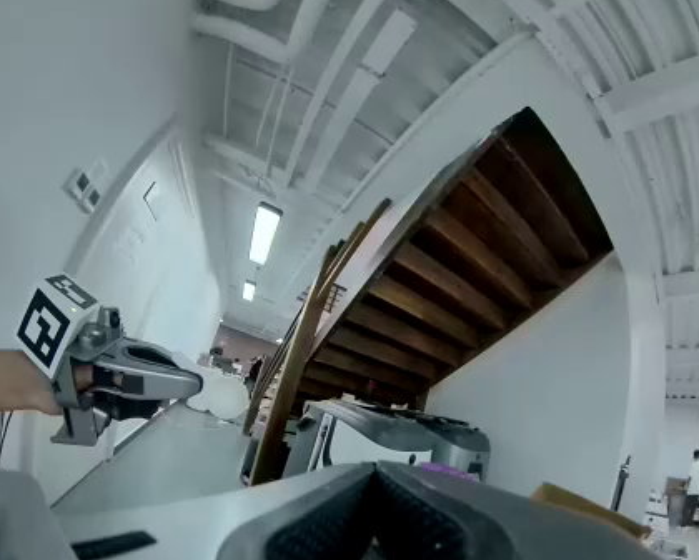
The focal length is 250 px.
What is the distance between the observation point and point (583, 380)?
3.680 ft

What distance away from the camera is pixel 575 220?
4.404 ft

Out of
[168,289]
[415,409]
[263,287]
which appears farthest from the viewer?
[263,287]

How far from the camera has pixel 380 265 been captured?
1.487 meters

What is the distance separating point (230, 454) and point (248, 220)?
8.555ft

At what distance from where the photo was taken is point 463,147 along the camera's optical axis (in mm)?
1164

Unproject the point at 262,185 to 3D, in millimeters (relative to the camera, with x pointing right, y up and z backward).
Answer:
(-682, 750, -1964)

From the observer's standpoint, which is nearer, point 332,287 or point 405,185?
point 405,185

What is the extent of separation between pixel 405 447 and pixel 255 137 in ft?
6.571

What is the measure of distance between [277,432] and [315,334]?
0.889 meters

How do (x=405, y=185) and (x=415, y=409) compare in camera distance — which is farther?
(x=415, y=409)

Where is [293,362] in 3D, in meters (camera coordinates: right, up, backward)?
(-0.474, -0.669, -1.992)

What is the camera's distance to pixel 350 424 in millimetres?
978

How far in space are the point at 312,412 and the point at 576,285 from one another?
2.025 metres

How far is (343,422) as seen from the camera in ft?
3.292

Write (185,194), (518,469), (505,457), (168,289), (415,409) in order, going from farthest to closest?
(415,409) > (168,289) > (185,194) > (505,457) > (518,469)

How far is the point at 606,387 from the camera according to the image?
97.8 cm

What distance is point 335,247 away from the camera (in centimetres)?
241.1

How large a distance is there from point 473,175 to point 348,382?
6.461 ft

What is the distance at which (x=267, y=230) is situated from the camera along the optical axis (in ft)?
7.779

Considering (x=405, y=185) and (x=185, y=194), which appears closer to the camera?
(x=405, y=185)

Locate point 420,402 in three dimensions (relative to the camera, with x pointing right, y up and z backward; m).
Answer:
(0.720, -1.236, -2.281)

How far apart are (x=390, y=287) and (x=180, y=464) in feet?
8.508
